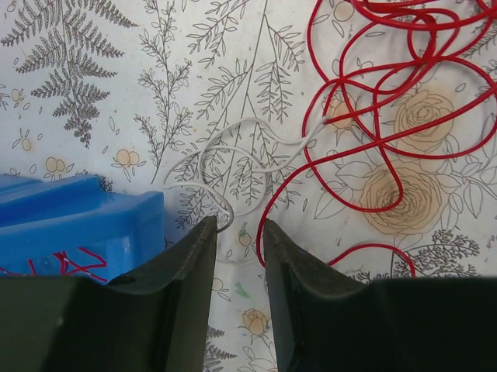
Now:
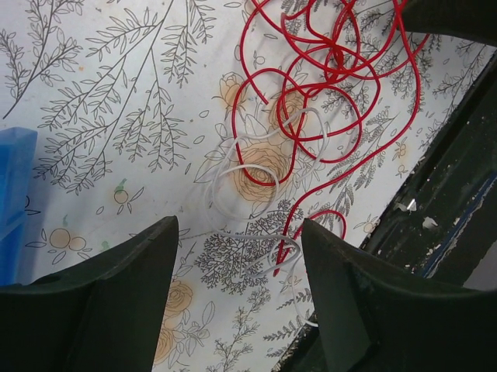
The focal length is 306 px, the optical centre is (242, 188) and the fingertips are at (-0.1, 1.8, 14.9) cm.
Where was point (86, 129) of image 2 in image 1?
[207, 181]
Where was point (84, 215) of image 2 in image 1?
[218, 259]
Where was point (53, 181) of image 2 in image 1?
[190, 230]
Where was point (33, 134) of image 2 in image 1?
[158, 195]
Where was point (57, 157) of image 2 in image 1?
[190, 209]
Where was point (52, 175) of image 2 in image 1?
[188, 224]
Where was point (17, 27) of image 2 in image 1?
[150, 112]
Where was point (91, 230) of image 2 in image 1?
[225, 272]
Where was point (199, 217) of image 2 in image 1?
[327, 256]
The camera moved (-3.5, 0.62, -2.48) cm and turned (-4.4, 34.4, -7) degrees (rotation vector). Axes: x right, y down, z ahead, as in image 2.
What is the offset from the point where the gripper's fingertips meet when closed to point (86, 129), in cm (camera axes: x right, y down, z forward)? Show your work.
In image 1: (207, 181)
Lens distortion: small
With the camera's turn undone = (207, 181) rotated by (4.4, -34.4, 7) degrees = (-20, 131)
Shift in x = -20 - 86 = -106 px
Pixels from centre = -20 - 242 = -262 px
Depth = (focal length · move right - pixels from centre · move ahead) / shift = (306 · (-3.5) - (-262) · (-2.48)) / (-106) = (-1071 - 649.76) / (-106) = -1720.76 / (-106) = 16.2 cm
Right of the camera = (x - centre x) · depth / focal length = (86 - 242) · 16.2 / 306 = -8.3 cm
Down from the camera = (y - centre y) · depth / focal length = (129 - 188) · 16.2 / 306 = -3.1 cm
Offset = (right, down, depth) - fingertips = (-8.3, -3.1, 16.2) - (-0.1, 1.8, 14.9) = (-8.2, -4.9, 1.3) cm
Between the fingers? no
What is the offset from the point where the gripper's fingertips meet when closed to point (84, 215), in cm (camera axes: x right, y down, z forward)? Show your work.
In image 1: (218, 259)
Lens distortion: small
With the camera's turn undone = (218, 259) rotated by (4.4, -34.4, 7) degrees = (-13, 233)
Shift in x = -13 - 84 = -97 px
Pixels from centre = -13 - 242 = -255 px
Depth = (focal length · move right - pixels from centre · move ahead) / shift = (306 · (-3.5) - (-255) · (-2.48)) / (-97) = (-1071 - 632.4) / (-97) = -1703.4 / (-97) = 17.6 cm
Right of the camera = (x - centre x) · depth / focal length = (84 - 242) · 17.6 / 306 = -9.1 cm
Down from the camera = (y - centre y) · depth / focal length = (215 - 188) · 17.6 / 306 = 1.6 cm
Offset = (right, down, depth) - fingertips = (-9.1, 1.6, 17.6) - (-0.1, 1.8, 14.9) = (-9.0, -0.2, 2.7) cm
Between the fingers? no
